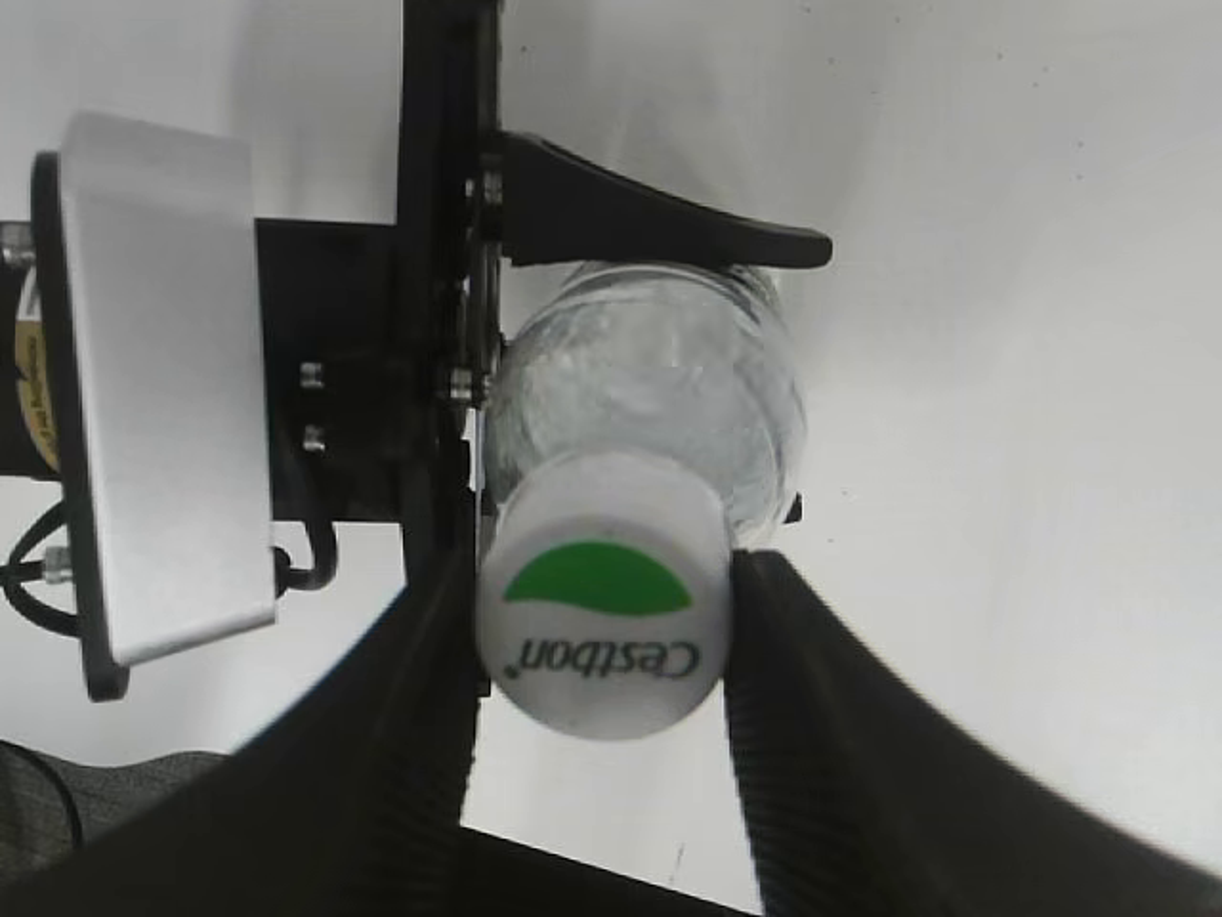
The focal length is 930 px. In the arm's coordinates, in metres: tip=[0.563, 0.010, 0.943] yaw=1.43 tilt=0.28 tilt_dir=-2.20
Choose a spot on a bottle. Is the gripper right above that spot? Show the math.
Bottle: at (646, 421)
Spot straight below the gripper: (606, 620)
Offset right in the image ≈ -0.003 m
Offset up in the image ≈ 0.015 m
Image right, in the arm's axes = (cos(yaw), sin(yaw)) = (cos(1.43), sin(1.43)) = (0.140, 0.990)
Image up, in the arm's axes = (-sin(yaw), cos(yaw)) = (-0.990, 0.140)
Move = offset right · image right + offset up · image up = -0.003 · (0.140, 0.990) + 0.015 · (-0.990, 0.140) = (-0.015, -0.001) m
Target = tip + move = (0.563, 0.010) + (-0.015, -0.001) = (0.548, 0.009) m
Distance to move = √((-0.015)² + (-0.001)²) = 0.015 m
Lined up (within 0.02 m)? 0.015 < 0.02, so yes
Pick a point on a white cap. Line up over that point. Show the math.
White cap: at (604, 577)
Spot straight below the gripper: (606, 620)
Offset right in the image ≈ 0.002 m
Offset up in the image ≈ 0.011 m
Image right, in the arm's axes = (cos(yaw), sin(yaw)) = (cos(1.43), sin(1.43)) = (0.140, 0.990)
Image up, in the arm's axes = (-sin(yaw), cos(yaw)) = (-0.990, 0.140)
Move = offset right · image right + offset up · image up = 0.002 · (0.140, 0.990) + 0.011 · (-0.990, 0.140) = (-0.011, 0.004) m
Target = tip + move = (0.563, 0.010) + (-0.011, 0.004) = (0.552, 0.014) m
Distance to move = √((-0.011)² + 0.004²) = 0.012 m
Lined up before moving (within 0.02 m)? 0.012 < 0.02, so yes
